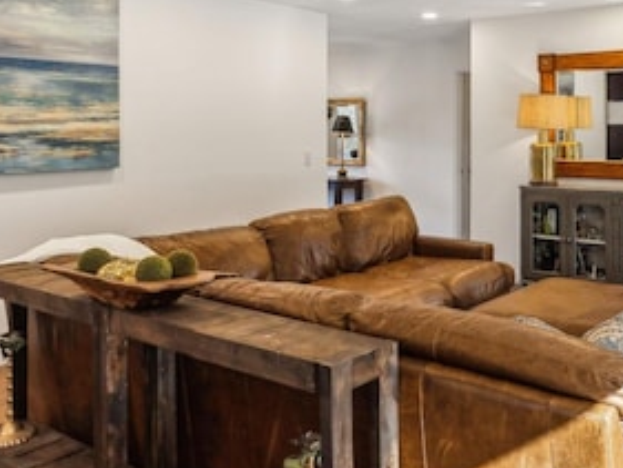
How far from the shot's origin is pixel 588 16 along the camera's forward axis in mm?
5321

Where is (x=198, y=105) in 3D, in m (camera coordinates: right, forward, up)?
(-0.79, 5.24, 0.95)

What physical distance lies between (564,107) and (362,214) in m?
1.93

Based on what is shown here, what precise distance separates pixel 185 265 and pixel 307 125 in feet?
12.9

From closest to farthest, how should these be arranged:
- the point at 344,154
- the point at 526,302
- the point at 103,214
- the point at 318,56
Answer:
the point at 526,302, the point at 103,214, the point at 318,56, the point at 344,154

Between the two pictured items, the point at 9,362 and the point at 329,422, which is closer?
the point at 329,422

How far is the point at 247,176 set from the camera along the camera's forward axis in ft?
18.4

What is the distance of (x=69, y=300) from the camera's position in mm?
2398

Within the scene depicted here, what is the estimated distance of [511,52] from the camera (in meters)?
5.85

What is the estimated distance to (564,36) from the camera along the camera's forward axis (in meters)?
5.50

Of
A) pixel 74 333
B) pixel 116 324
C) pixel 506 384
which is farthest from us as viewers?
pixel 74 333

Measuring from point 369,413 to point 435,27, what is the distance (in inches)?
221

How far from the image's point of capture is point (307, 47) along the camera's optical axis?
5922 mm

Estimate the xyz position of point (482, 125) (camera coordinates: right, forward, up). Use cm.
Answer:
(156, 612, 99)

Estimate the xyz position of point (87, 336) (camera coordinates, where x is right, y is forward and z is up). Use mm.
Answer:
(-771, 2703, -354)

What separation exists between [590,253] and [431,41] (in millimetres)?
3407

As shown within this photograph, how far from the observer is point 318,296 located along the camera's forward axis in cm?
204

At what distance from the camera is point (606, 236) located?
5.07 m

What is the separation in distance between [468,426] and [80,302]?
4.35 ft

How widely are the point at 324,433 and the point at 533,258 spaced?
438 centimetres

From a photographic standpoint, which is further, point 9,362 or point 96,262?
point 9,362

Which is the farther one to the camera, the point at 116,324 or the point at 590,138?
the point at 590,138

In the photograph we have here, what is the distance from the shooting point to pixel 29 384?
10.3 feet
